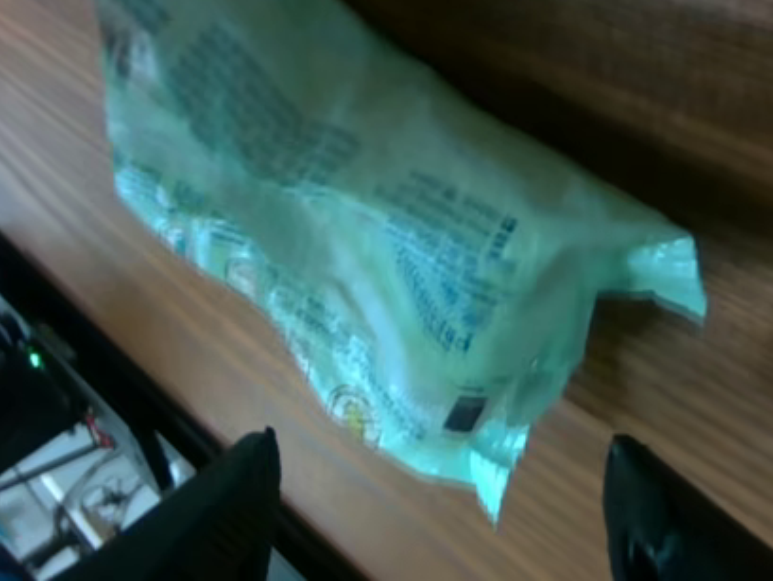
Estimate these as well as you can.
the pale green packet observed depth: 8.3 centimeters
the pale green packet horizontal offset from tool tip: left by 0.2 centimeters
